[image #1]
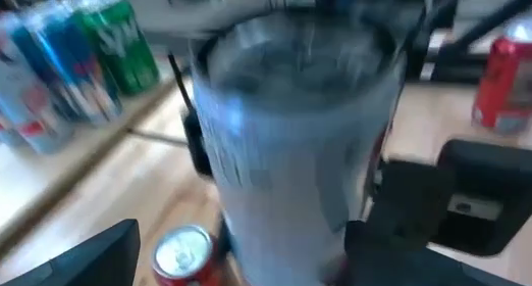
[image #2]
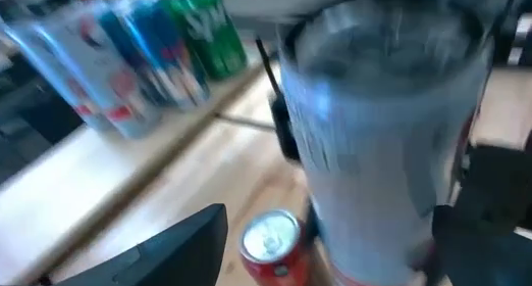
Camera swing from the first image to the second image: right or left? left
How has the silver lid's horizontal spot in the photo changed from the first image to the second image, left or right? right
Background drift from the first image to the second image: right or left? right
